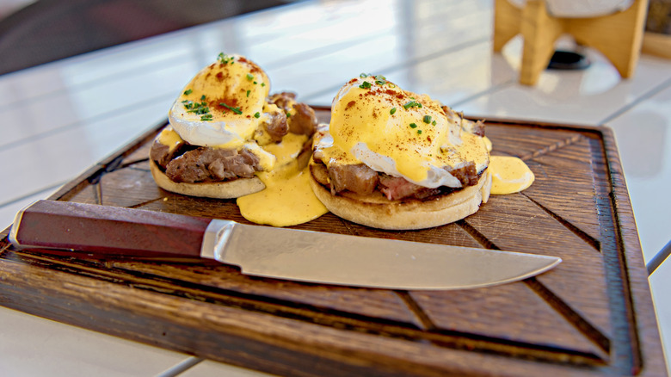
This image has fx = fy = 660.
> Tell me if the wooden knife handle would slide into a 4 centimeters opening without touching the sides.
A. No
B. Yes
B
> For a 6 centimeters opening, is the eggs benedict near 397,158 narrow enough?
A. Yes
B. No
B
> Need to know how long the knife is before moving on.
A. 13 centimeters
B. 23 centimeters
B
